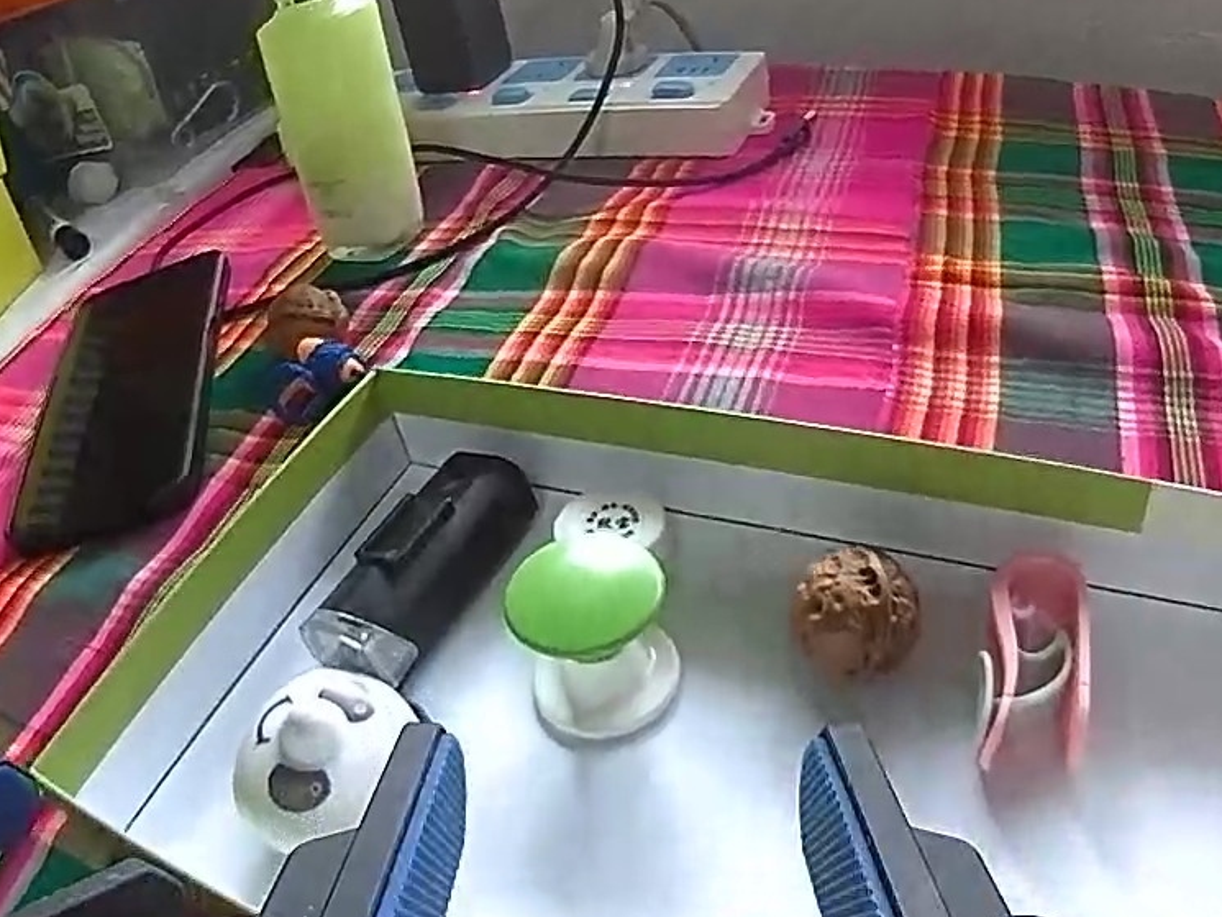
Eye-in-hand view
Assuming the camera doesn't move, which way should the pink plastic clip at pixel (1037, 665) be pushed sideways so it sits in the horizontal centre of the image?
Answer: left
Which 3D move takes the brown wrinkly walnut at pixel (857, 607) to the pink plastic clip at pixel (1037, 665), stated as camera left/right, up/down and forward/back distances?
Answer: right 1.5 inches, down 0.5 inches, back 0.3 inches
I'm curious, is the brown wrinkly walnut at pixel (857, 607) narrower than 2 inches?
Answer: yep
